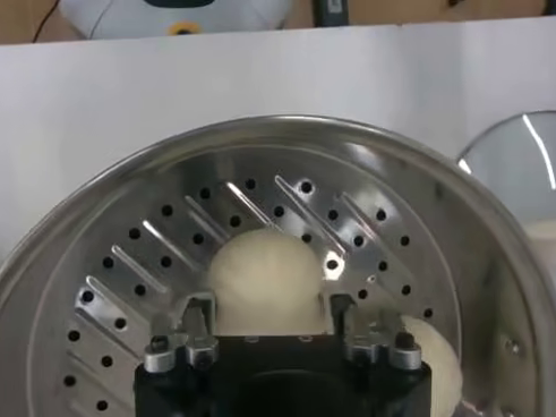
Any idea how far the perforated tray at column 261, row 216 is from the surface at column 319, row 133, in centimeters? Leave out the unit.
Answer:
7.5
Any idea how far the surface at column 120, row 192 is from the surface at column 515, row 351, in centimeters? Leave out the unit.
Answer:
24.5
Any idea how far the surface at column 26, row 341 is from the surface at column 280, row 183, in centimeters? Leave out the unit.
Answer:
16.8
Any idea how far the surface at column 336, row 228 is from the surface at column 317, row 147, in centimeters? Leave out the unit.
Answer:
5.3
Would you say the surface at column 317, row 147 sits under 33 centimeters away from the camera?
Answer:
yep
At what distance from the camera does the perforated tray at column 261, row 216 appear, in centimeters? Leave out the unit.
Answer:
23.1
